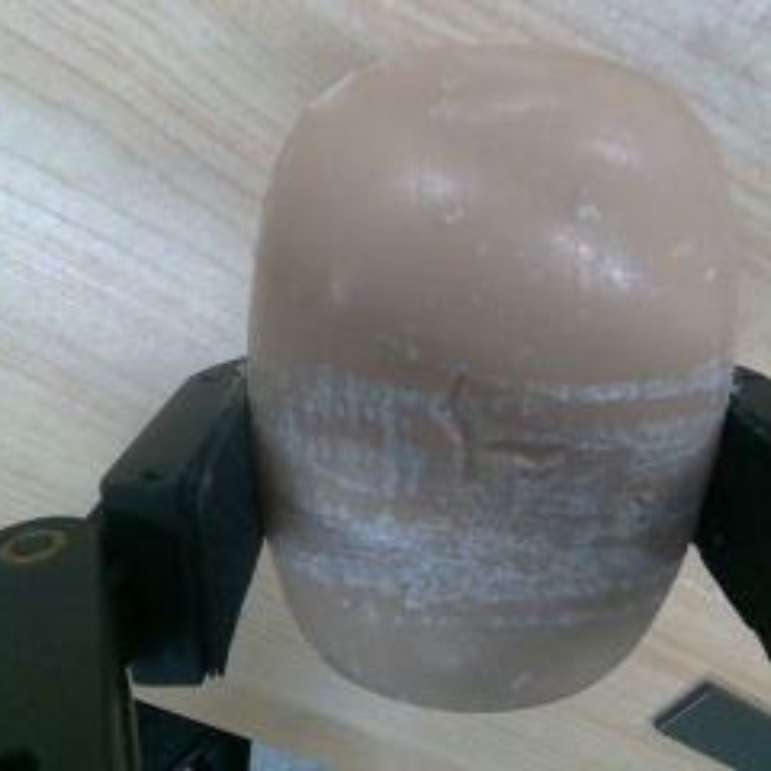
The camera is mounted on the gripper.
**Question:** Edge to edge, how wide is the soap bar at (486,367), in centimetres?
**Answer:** It's about 5.5 centimetres across.

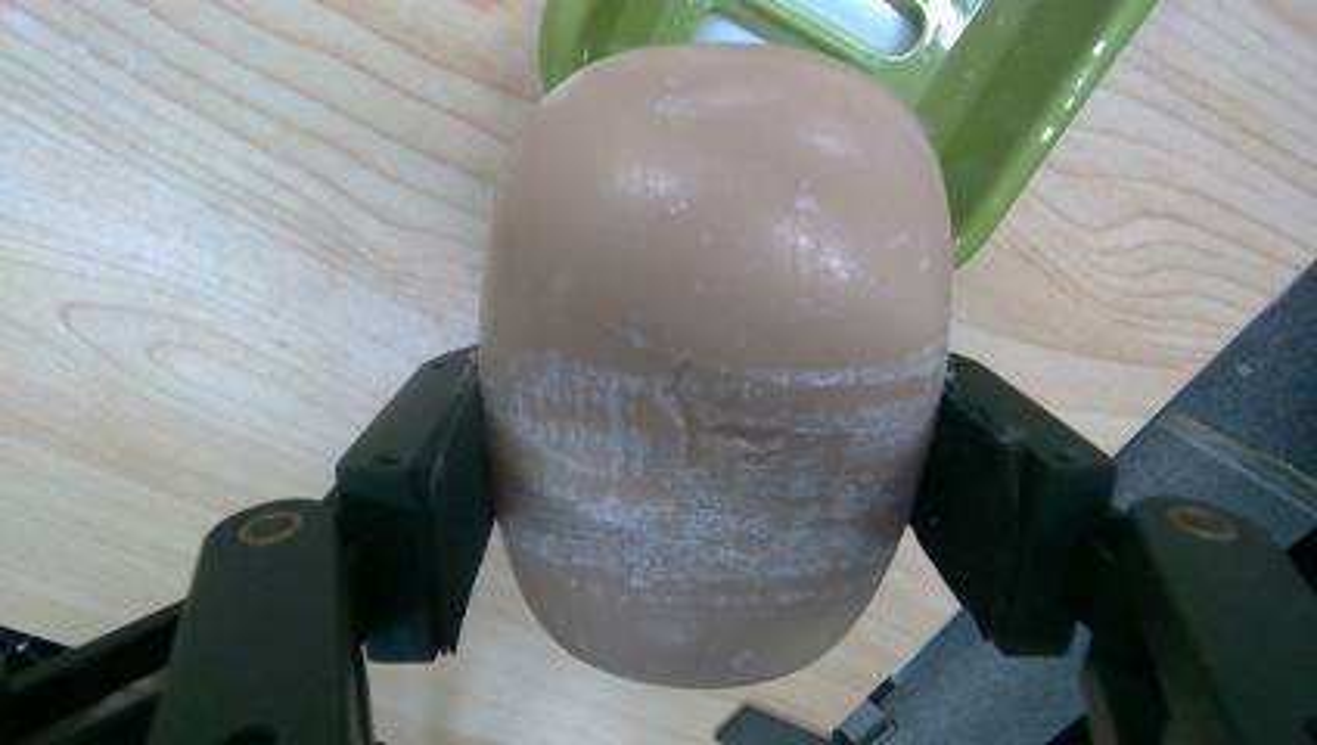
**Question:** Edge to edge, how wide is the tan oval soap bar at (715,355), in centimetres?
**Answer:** It's about 5.4 centimetres across.

